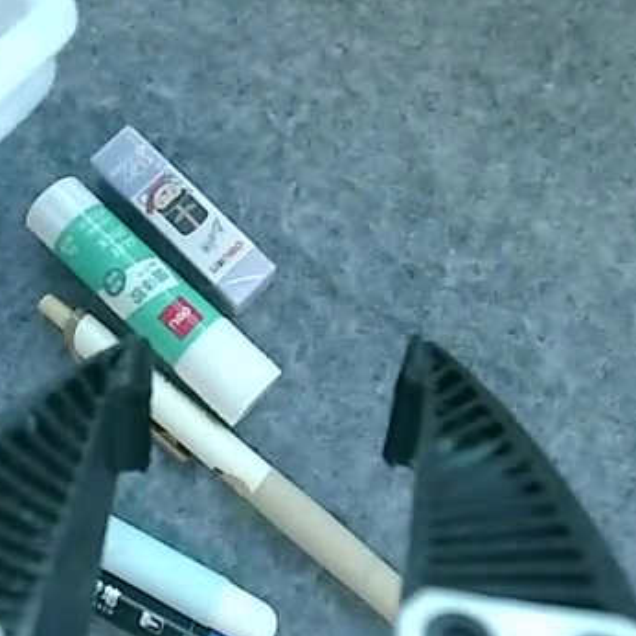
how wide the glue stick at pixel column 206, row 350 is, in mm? 18 millimeters
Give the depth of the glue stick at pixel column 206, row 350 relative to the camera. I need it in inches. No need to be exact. 8 inches
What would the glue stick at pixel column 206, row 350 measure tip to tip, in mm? 81 millimeters
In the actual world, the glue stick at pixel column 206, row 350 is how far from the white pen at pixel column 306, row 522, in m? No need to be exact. 0.05 meters
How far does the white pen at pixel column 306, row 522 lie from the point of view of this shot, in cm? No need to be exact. 21 centimeters
